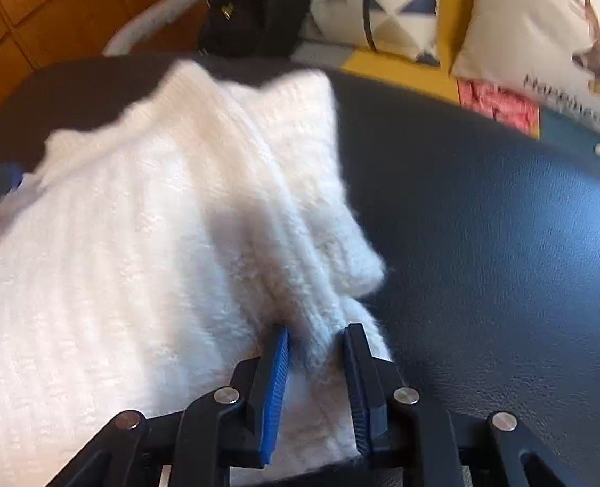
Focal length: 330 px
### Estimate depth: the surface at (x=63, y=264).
Roughly 0.135 m.

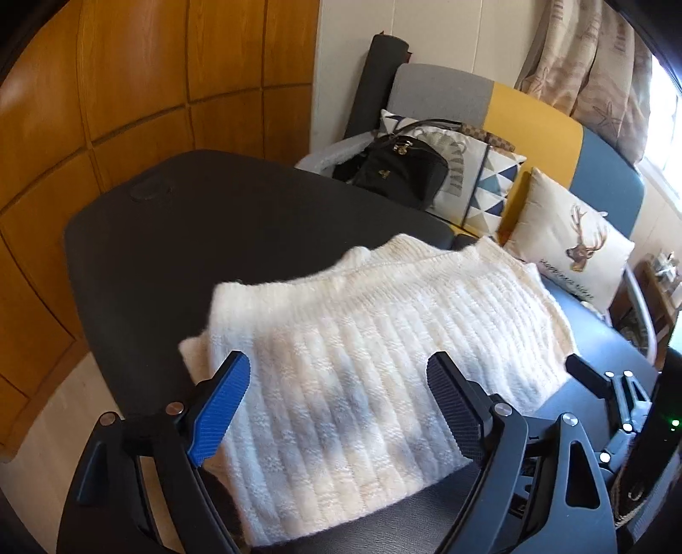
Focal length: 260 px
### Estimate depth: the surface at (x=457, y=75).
Roughly 0.640 m.

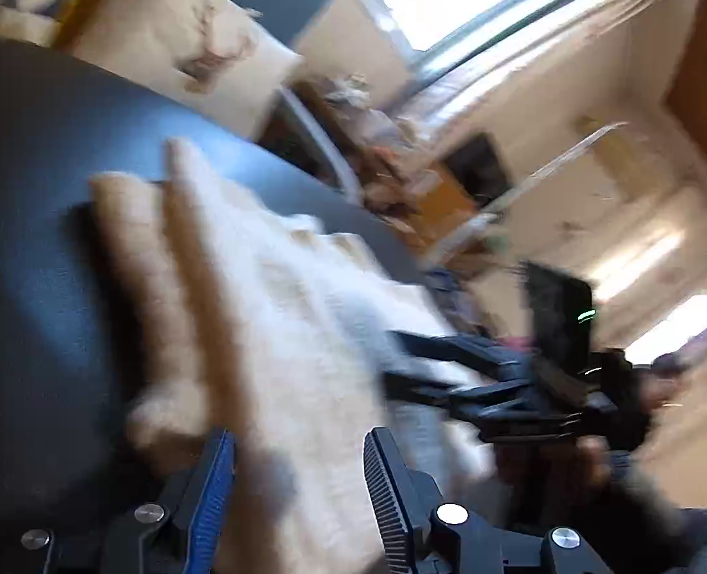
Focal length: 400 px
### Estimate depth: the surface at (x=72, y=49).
Roughly 0.473 m.

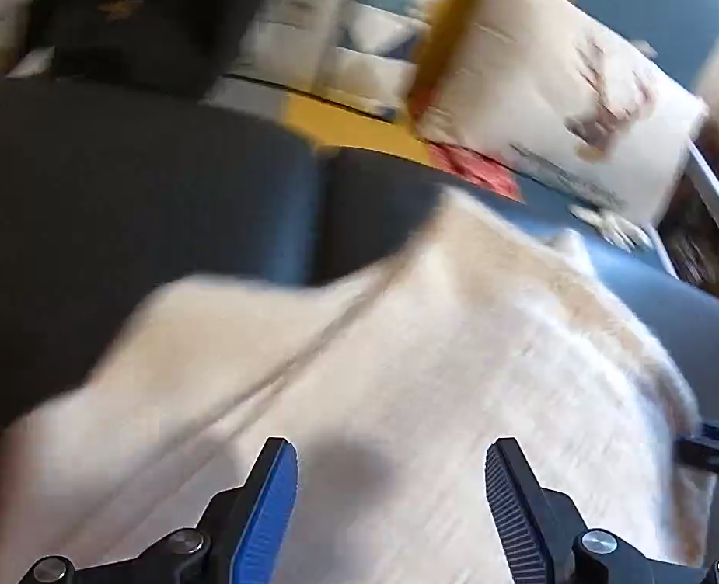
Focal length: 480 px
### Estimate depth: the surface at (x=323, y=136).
Roughly 0.638 m.

